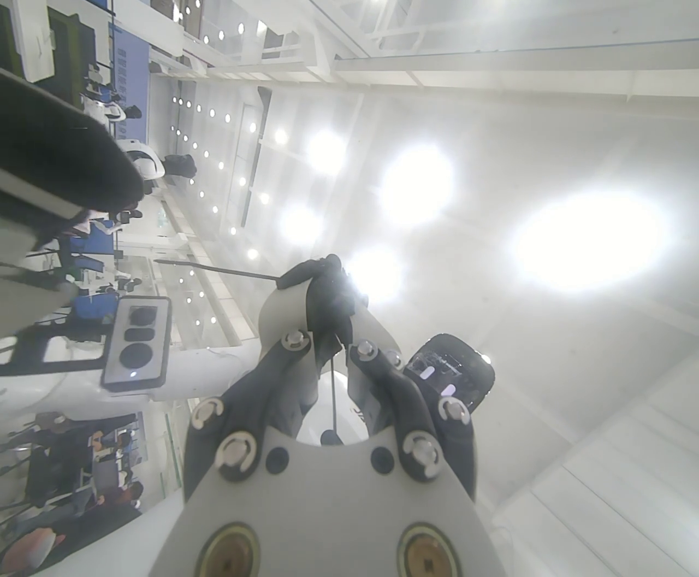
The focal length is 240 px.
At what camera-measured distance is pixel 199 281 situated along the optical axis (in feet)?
19.280

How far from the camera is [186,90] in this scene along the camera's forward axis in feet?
20.896

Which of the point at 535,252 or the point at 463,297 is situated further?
the point at 463,297

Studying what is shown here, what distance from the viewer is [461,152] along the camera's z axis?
3212mm

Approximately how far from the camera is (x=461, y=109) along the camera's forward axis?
3239mm

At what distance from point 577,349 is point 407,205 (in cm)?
267.4

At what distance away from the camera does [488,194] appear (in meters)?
3.042

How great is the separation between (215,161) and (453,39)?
5750mm

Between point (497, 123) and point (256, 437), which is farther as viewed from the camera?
point (497, 123)

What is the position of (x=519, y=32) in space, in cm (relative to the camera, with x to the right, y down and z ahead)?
(204.8, -283.3, 271.6)

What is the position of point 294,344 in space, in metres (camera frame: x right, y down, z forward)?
(-0.016, 0.023, 0.096)

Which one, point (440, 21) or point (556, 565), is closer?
point (556, 565)

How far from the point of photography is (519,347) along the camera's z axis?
298.4 cm

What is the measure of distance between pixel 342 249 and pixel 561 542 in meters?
4.623

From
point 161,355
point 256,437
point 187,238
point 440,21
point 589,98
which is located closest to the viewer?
point 256,437

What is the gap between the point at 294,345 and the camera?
0.096m

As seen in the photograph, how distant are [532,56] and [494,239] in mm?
1949

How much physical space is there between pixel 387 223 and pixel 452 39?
7.905 feet

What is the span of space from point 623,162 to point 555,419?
9.371ft

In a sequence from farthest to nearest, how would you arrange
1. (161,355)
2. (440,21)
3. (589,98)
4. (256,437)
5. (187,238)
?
1. (187,238)
2. (440,21)
3. (589,98)
4. (161,355)
5. (256,437)

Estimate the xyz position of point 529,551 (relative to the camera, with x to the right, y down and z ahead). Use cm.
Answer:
(231.1, 316.5, 290.9)

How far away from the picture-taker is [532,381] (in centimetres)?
296.1

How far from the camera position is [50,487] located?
2.301 meters
